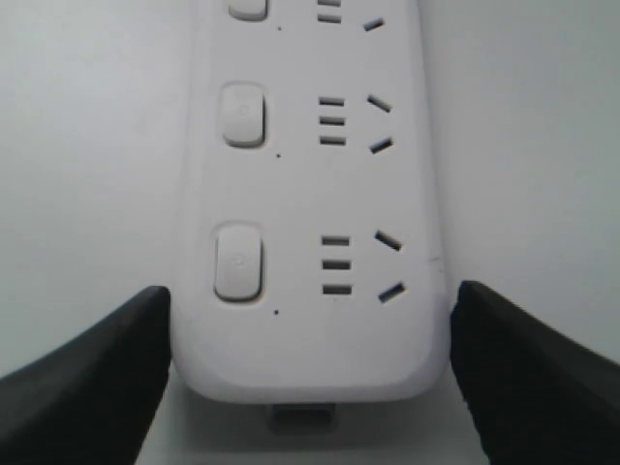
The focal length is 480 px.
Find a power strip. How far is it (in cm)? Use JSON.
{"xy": [311, 299], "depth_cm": 11.7}
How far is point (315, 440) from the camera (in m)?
0.134
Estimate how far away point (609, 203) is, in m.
0.175
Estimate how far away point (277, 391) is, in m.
0.110
